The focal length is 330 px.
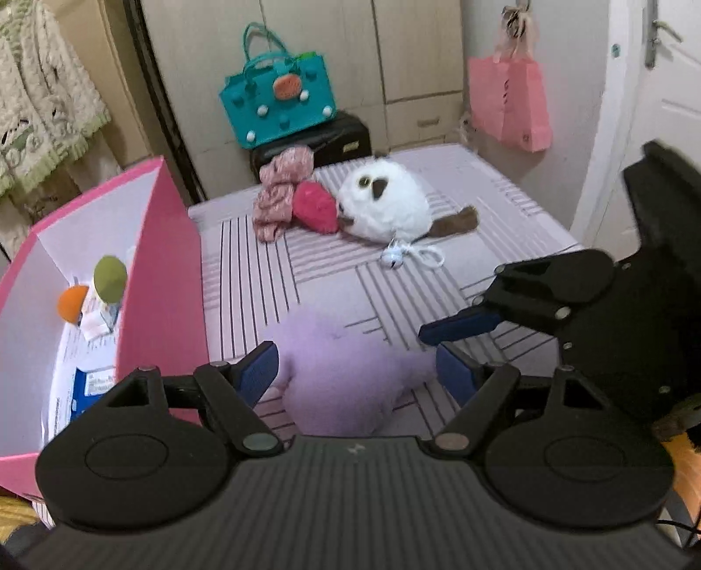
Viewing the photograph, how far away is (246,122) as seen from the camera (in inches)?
31.13

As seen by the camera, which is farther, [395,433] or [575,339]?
[395,433]

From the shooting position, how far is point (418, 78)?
102.6 centimetres

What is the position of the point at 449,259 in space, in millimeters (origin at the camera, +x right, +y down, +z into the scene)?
(86, -10, 284)

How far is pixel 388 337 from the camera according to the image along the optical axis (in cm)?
23.4

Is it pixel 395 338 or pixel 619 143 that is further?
pixel 619 143

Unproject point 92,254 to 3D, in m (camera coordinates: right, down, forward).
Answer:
(-0.310, -0.019, 0.297)

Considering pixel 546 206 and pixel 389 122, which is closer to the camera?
pixel 546 206

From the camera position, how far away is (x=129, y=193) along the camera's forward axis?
0.279 metres

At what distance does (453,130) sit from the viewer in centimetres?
117.7

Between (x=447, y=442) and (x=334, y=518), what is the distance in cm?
3.0

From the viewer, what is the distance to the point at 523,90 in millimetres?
704

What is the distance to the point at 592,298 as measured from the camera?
13.0 centimetres

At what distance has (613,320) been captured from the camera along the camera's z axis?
114 mm

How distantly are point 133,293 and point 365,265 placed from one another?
193 millimetres

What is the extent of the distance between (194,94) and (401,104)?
2.359ft

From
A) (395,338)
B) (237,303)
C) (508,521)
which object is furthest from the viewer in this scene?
(237,303)

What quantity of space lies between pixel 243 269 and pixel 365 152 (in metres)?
0.731

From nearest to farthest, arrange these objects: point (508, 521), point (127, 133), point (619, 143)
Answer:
point (508, 521), point (619, 143), point (127, 133)

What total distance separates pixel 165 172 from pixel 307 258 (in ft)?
0.540

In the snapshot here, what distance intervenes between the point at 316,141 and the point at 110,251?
668 mm

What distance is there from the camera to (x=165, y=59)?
708mm

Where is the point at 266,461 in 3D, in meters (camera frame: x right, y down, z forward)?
(-0.016, 0.035, 0.052)
